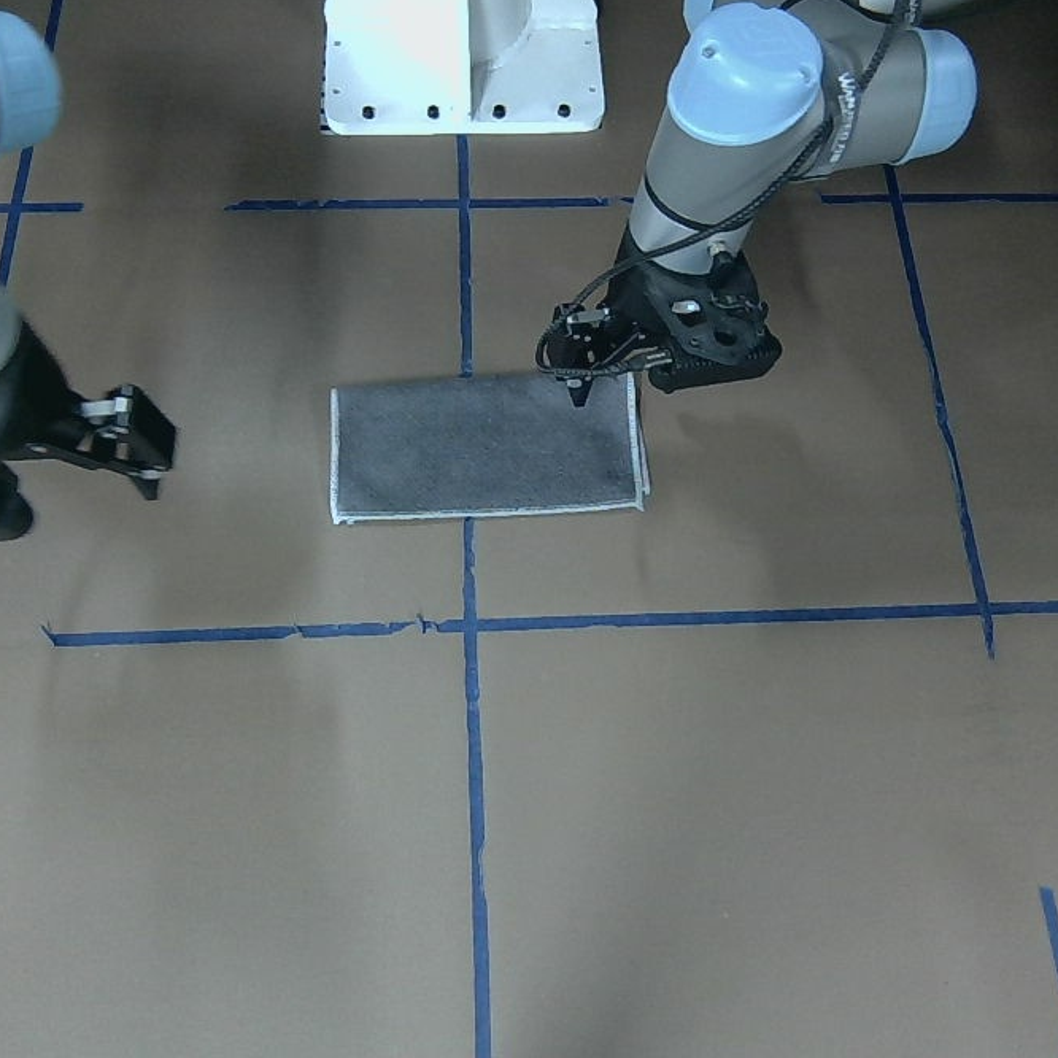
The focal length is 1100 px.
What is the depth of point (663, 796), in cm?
78.7
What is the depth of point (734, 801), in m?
0.789
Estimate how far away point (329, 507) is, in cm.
86.8
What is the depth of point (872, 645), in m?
0.843
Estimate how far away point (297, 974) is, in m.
0.731
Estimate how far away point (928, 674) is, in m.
0.837
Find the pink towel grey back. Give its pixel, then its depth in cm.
(526, 444), 89.0 cm
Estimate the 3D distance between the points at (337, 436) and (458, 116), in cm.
33.7
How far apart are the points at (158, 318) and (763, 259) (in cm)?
53.0
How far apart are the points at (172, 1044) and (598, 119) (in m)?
0.832
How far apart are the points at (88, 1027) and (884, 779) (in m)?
0.571
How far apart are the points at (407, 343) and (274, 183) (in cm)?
21.3
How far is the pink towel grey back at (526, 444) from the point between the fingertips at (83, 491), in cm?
34.0
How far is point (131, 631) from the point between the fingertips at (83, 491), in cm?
15.5
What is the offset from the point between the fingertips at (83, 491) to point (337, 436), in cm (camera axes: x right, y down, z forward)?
12.9, -4.5, 18.0
